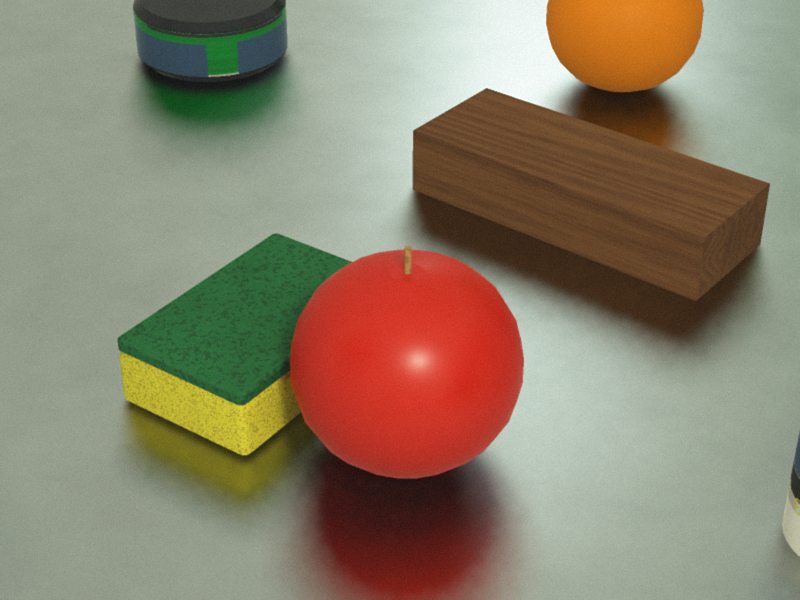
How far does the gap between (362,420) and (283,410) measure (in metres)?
0.067

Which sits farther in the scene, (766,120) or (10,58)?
(10,58)

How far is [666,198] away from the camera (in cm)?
65.8

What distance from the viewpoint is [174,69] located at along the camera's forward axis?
822mm

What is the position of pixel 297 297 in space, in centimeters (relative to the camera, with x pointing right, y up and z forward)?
(-4.0, 0.1, 59.4)

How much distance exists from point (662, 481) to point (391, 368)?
0.118 meters

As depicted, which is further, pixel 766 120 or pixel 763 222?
pixel 766 120

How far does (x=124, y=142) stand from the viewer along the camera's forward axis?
767 millimetres

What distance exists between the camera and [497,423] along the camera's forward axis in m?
0.524

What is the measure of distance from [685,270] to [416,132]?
0.147m

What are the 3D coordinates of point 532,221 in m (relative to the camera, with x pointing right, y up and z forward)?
(0.061, 0.036, 0.688)

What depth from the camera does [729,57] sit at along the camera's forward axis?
2.812 feet

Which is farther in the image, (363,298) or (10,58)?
(10,58)

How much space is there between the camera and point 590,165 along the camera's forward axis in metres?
0.682

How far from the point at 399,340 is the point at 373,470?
0.175 feet

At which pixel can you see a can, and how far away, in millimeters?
(210, 37), 808 millimeters

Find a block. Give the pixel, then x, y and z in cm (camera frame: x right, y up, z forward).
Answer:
(591,190), at (8.4, 4.8, 66.3)

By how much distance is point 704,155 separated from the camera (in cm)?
75.9

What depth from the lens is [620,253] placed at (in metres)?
0.663
